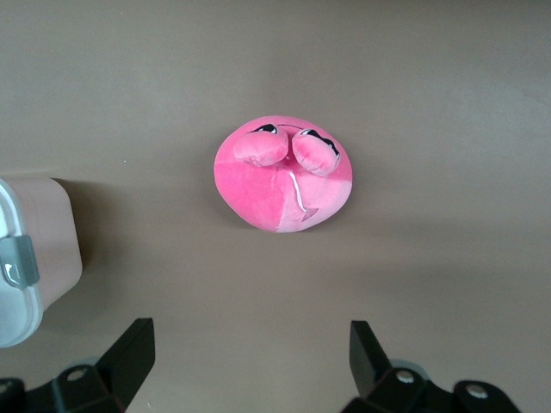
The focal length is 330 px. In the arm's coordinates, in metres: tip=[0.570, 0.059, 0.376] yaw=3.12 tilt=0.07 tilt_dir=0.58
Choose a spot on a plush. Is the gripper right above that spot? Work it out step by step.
Plush: pixel (284, 172)
Where the gripper would land: (278, 223)
Offset right in the picture ~ 0.009 m
Offset up in the picture ~ 0.065 m
Picture right, in the arm's axes = (cos(yaw), sin(yaw)) = (cos(3.12), sin(3.12)) = (-1.000, 0.022)
Picture up, in the arm's axes = (-sin(yaw), cos(yaw)) = (-0.022, -1.000)
Move = offset right * picture right + offset up * picture up = 0.009 * (-1.000, 0.022) + 0.065 * (-0.022, -1.000) = (-0.010, -0.065) m
New position = tip + move = (0.570, 0.059) + (-0.010, -0.065) = (0.560, -0.006) m
Length of the move = sqrt((-0.010)**2 + (-0.065)**2) = 0.066 m
Lined up (within 0.02 m)? 0.066 >= 0.02, so no
